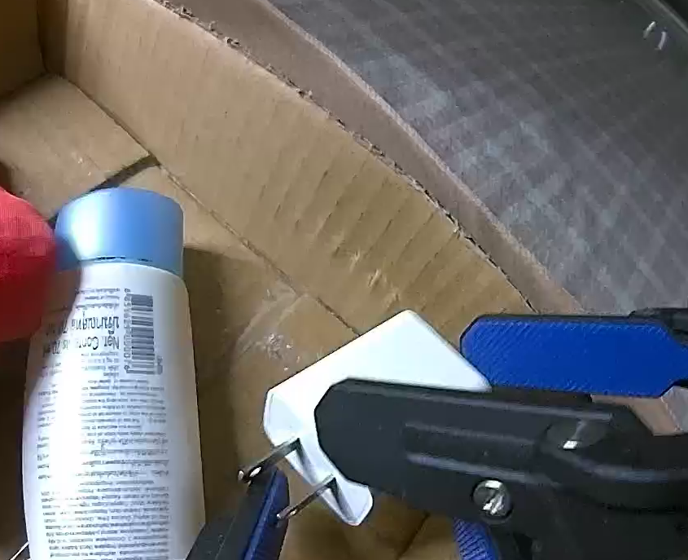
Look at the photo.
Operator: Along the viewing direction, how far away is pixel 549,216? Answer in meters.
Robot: approximately 0.265 m
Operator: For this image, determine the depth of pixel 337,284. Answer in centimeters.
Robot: approximately 16.6 cm
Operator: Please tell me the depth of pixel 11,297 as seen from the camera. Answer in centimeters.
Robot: approximately 10.2 cm
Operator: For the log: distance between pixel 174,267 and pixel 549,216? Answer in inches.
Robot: approximately 8.2 in
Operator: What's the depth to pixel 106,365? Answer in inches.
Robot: approximately 4.4 in
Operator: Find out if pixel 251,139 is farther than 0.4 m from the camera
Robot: no
